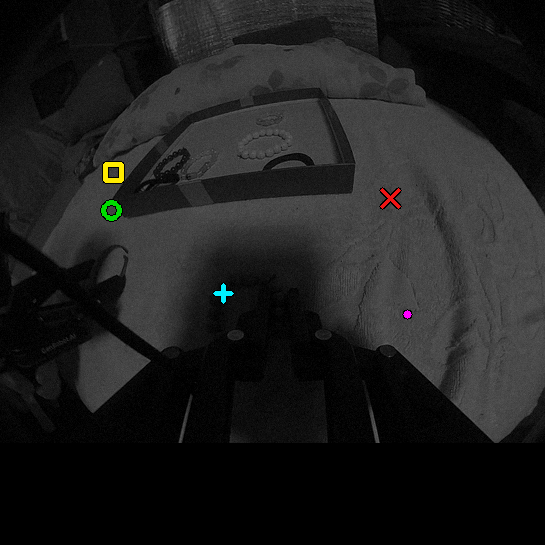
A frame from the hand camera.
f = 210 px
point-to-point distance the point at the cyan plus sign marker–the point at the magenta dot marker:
11.9 centimetres
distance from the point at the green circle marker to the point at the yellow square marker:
18.8 centimetres
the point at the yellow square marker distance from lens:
34.7 centimetres
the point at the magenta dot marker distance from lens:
10.3 centimetres
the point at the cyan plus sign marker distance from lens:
13.3 centimetres
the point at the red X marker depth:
16.2 centimetres
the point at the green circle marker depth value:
24.4 centimetres
